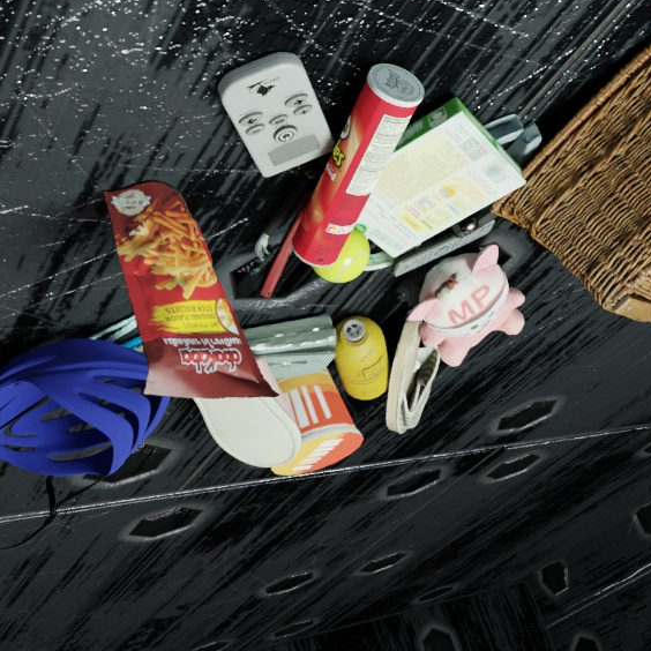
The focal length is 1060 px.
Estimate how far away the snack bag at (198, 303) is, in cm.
94.2
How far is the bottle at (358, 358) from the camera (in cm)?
137.1
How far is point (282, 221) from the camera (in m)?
1.061
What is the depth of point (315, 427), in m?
1.345
